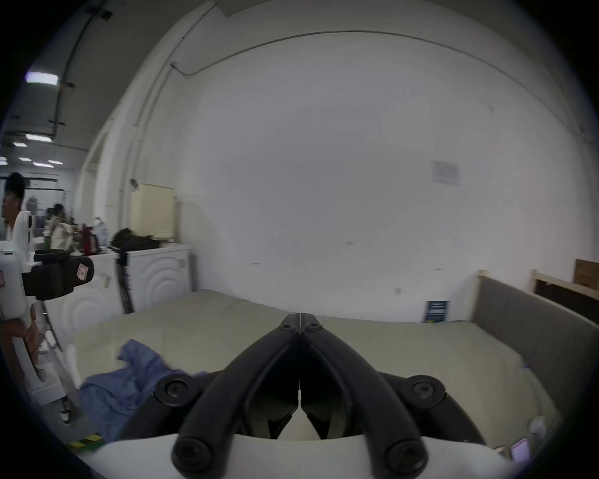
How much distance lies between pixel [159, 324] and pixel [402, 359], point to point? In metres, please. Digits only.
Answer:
1.167
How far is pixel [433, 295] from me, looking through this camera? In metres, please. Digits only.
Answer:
0.920
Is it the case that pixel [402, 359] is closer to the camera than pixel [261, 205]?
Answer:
Yes.
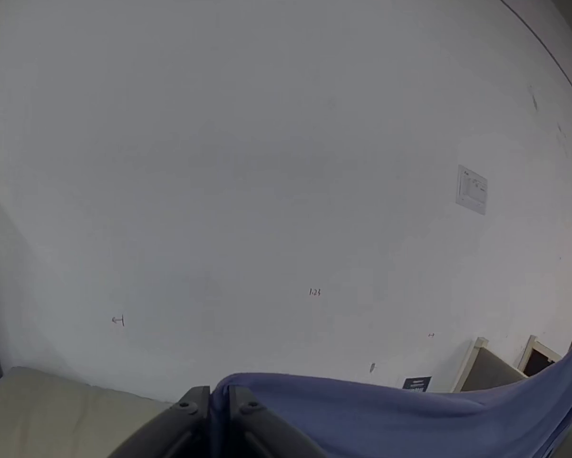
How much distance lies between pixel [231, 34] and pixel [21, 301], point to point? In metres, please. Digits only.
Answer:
1.237
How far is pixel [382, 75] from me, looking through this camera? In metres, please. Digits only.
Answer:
0.886
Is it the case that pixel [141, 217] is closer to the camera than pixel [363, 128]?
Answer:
Yes.
